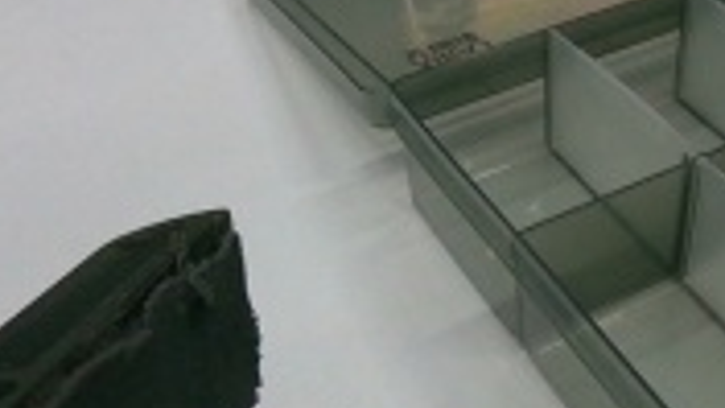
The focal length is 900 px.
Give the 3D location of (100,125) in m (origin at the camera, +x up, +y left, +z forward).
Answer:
(0.025, 0.082, 0.310)

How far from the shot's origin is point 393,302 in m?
0.235

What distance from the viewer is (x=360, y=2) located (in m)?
0.341

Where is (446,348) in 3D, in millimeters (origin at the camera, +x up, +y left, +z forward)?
(-36, -21, 221)

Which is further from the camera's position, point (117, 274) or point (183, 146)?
point (183, 146)

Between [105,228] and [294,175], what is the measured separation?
0.055 m

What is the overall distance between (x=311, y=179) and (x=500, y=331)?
0.269 feet

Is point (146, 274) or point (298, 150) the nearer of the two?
point (146, 274)

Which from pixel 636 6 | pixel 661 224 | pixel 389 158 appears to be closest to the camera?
pixel 661 224

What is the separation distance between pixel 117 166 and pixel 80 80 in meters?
0.054

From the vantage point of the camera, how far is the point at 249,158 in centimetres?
28.7

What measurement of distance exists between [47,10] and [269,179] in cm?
14.6

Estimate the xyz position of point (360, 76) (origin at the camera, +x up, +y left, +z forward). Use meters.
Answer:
(0.040, -0.001, 0.291)

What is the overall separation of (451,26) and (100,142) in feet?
0.403

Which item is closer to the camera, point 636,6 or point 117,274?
point 117,274

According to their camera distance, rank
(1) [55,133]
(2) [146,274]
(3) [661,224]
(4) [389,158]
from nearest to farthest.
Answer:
1. (2) [146,274]
2. (3) [661,224]
3. (4) [389,158]
4. (1) [55,133]

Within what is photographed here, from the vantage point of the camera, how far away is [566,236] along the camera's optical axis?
0.197 metres

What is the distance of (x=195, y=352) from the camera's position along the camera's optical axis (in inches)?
3.36

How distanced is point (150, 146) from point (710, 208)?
0.177 metres

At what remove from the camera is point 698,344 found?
0.208 meters

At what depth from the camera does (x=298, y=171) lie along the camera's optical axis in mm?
279

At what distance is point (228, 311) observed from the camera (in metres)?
0.092

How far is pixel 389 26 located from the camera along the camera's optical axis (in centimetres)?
32.7
